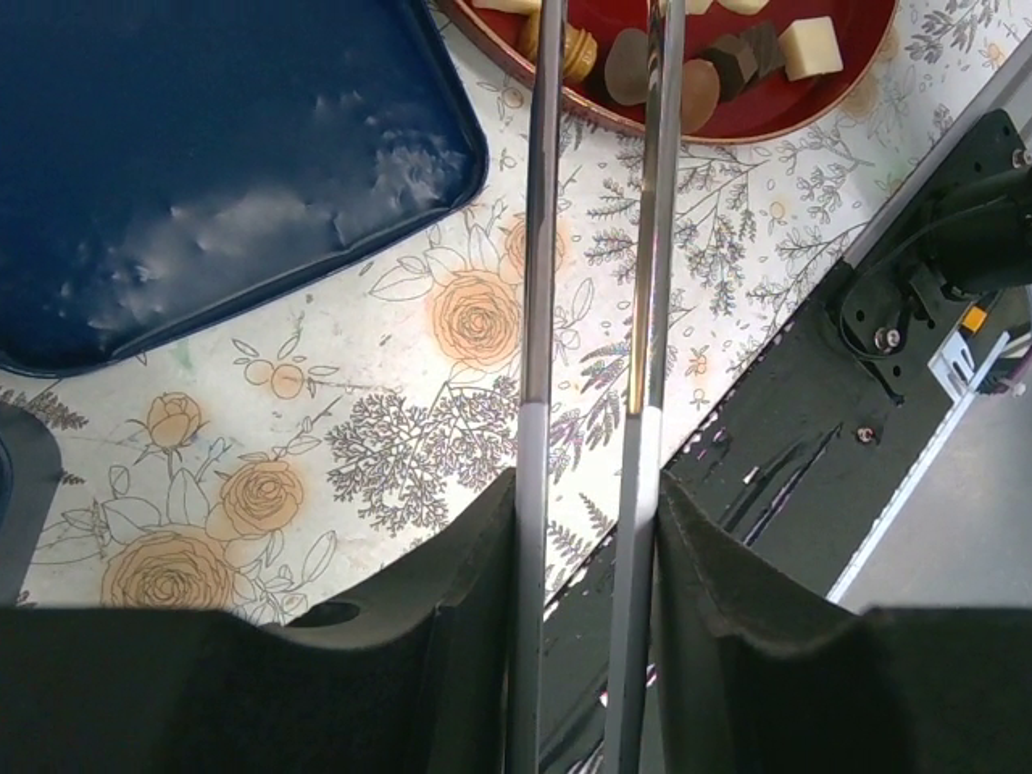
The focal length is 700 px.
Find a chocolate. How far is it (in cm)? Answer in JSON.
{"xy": [729, 55], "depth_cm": 31.9}
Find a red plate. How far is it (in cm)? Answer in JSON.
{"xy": [782, 105], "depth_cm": 36.1}
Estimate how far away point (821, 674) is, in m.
0.044
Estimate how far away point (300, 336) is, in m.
0.257
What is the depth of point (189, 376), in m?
0.240
